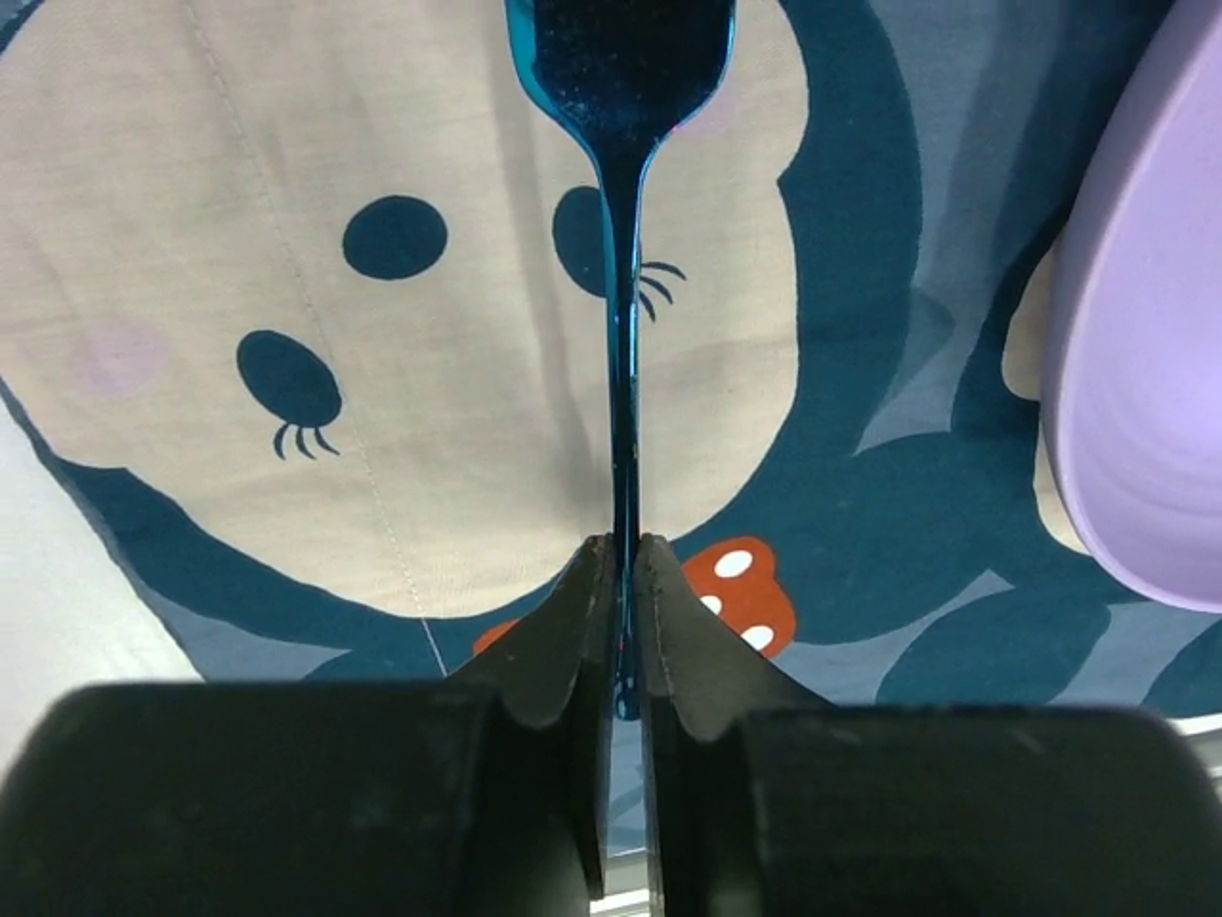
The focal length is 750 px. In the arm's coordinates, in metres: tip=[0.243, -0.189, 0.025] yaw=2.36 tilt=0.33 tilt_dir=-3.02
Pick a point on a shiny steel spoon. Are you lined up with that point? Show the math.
Shiny steel spoon: pixel (617, 71)
Where the gripper would land: (615, 522)
Offset right in the image ≈ 0.000 m
Offset up in the image ≈ 0.087 m
Image right, in the arm's axes = (cos(yaw), sin(yaw)) = (cos(2.36), sin(2.36)) = (-0.710, 0.704)
Image up, in the arm's axes = (-sin(yaw), cos(yaw)) = (-0.704, -0.710)
Move = offset right × image right + offset up × image up = 0.000 × (-0.710, 0.704) + 0.087 × (-0.704, -0.710) = (-0.061, -0.062) m
New position = tip + move = (0.243, -0.189) + (-0.061, -0.062) = (0.182, -0.251) m
Length of the move = √((-0.061)² + (-0.062)²) = 0.087 m
Lined up (within 0.02 m)? 0.087 ≥ 0.02, so no
